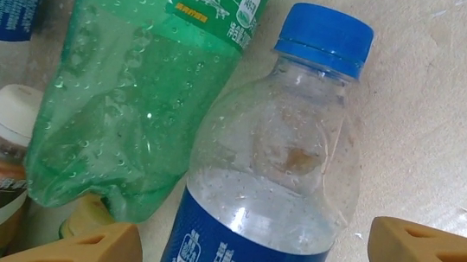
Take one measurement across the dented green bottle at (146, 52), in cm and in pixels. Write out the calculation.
Actual span ≈ 5.5 cm
Endpoints: (70, 21), (225, 84)
Span in the image = sqrt((225 - 70)^2 + (84 - 21)^2) = 167 px
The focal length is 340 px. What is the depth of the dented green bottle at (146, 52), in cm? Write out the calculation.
Distance = focal length * actual span / span in the image = 340 * 5.5 / 167 = 11.2 cm
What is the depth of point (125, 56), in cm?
10.5
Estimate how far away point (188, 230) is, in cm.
10.9
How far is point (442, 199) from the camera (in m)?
0.138
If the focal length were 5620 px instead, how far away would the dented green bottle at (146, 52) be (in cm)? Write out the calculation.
Distance = focal length * actual span / span in the image = 5620 * 5.5 / 167 = 185.1 cm
